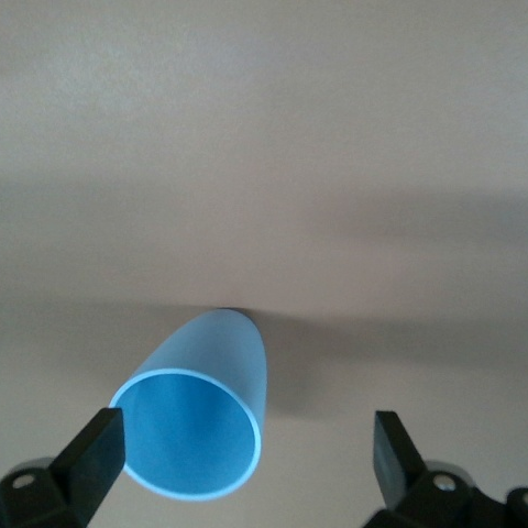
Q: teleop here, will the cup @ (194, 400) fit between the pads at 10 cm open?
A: yes
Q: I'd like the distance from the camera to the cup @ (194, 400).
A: 10.8 in
